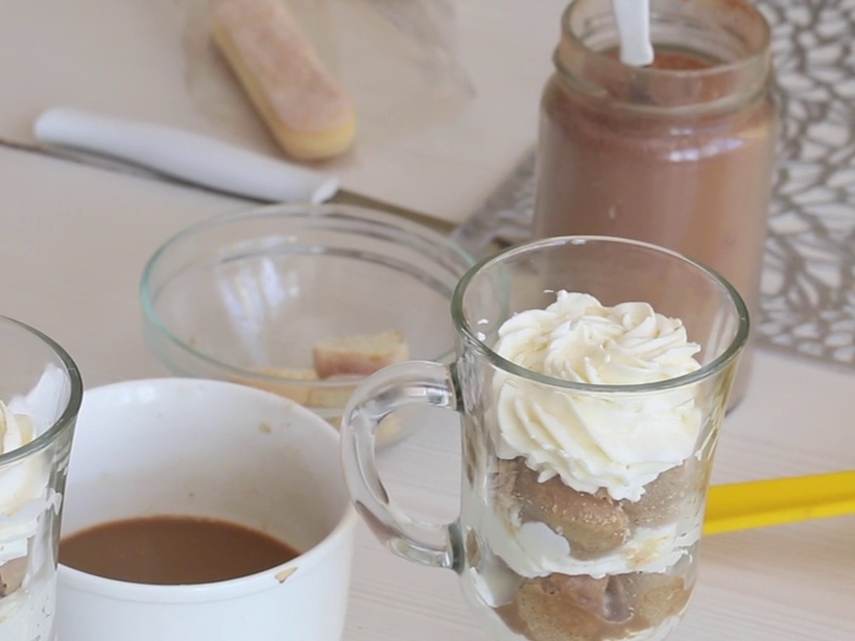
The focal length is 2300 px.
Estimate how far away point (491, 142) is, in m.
0.839
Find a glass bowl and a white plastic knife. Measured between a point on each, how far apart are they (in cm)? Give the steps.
Glass bowl: at (301, 297), depth ≈ 75.6 cm
White plastic knife: at (186, 156), depth ≈ 80.3 cm
Difference in the image plane ≈ 6.1 cm
Depth difference = 80.3 - 75.6 = 4.7 cm
Straight-line distance = √(difference in the image plane² + depth difference²) = √(6.1² + 4.7²) = 7.7 cm
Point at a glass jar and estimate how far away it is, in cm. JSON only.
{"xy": [663, 133], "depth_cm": 66.2}
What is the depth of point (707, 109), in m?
0.657
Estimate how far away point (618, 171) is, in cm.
66.9
